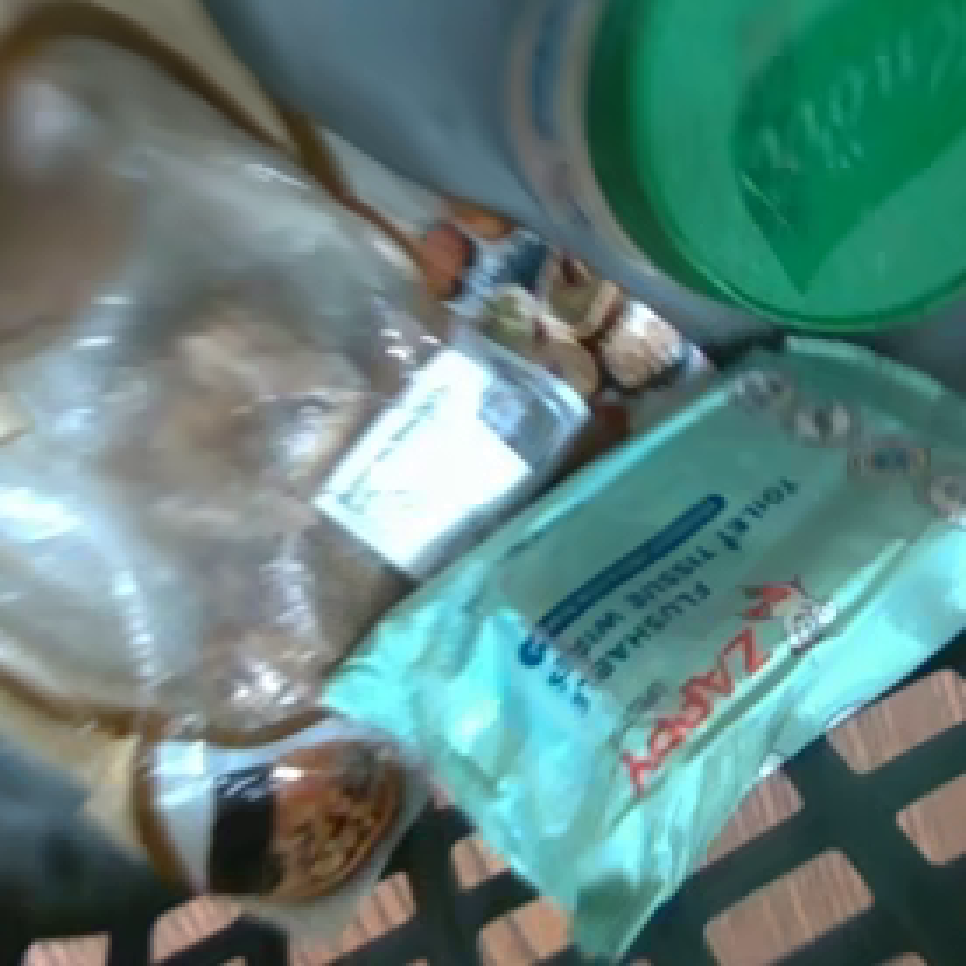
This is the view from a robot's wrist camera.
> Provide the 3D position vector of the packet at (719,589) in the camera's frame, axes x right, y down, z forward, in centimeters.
(3.9, 2.1, 19.4)
